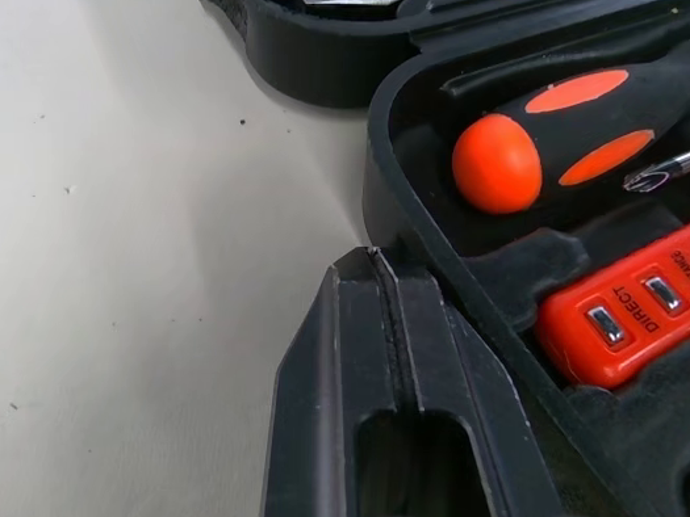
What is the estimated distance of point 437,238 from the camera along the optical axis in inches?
3.42

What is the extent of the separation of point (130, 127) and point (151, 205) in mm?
28

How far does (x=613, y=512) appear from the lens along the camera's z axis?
7.3cm

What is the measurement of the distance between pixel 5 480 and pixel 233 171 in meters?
0.08

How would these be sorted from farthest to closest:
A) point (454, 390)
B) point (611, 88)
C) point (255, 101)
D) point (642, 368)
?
point (255, 101)
point (611, 88)
point (642, 368)
point (454, 390)

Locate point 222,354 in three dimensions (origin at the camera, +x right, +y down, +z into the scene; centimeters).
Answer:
(-2.4, 1.9, 10.3)

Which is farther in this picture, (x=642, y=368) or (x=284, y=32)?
(x=284, y=32)

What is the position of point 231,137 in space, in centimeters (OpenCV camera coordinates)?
(-3.0, -3.2, 13.5)

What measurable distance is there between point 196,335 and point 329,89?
71 millimetres

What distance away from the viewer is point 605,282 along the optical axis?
104 millimetres

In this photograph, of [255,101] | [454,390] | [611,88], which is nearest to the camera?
[454,390]

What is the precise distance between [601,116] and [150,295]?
104mm

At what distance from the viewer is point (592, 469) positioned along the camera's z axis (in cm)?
7.3

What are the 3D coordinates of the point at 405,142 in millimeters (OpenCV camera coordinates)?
(14, -27, 119)

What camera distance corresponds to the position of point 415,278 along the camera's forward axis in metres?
0.09

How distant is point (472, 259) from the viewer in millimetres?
92

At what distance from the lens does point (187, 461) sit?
0.304ft

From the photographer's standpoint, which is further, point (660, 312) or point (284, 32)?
point (284, 32)

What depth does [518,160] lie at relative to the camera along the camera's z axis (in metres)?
0.11

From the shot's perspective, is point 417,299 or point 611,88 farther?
point 611,88

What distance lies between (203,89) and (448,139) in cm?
7.0

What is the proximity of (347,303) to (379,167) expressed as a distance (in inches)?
1.22

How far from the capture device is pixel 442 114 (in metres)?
0.12
